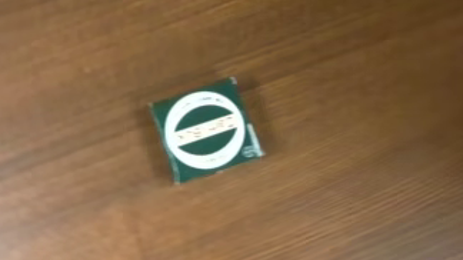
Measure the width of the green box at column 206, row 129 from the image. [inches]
The real-world width of the green box at column 206, row 129 is close to 2.5 inches.
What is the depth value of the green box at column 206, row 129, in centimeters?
The depth of the green box at column 206, row 129 is 33.3 centimeters.
